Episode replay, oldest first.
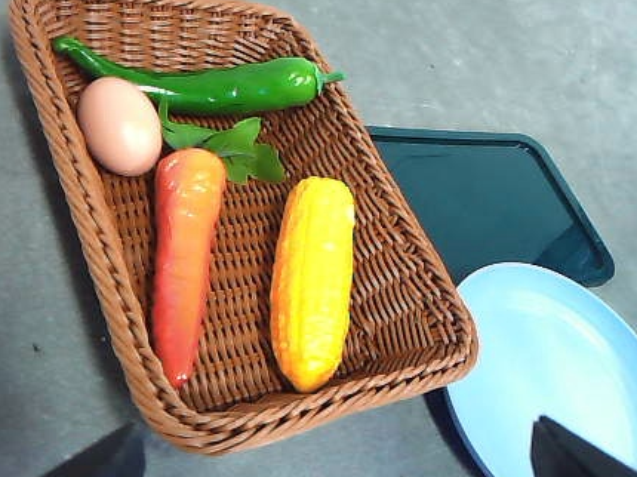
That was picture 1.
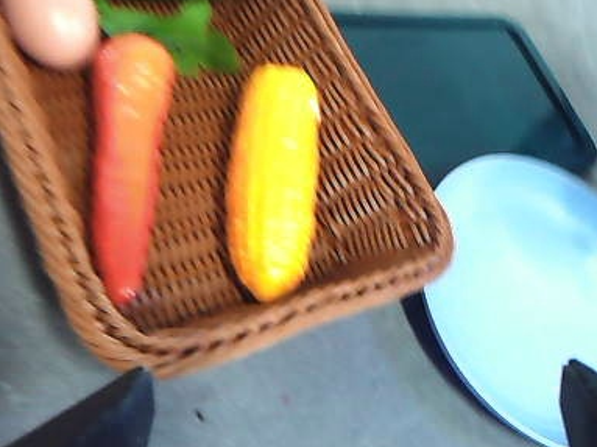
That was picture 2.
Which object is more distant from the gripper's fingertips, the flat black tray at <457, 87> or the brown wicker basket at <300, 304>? The flat black tray.
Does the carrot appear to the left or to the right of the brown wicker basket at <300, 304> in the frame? Left.
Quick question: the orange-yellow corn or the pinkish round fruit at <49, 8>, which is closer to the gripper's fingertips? The orange-yellow corn.
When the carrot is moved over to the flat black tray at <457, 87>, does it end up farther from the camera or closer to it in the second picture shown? Farther.
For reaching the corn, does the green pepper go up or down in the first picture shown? Down.
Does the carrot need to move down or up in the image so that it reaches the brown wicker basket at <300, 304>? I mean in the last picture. Down.
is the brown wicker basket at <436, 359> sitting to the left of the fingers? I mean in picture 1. No.
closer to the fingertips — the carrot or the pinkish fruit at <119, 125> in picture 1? The carrot.
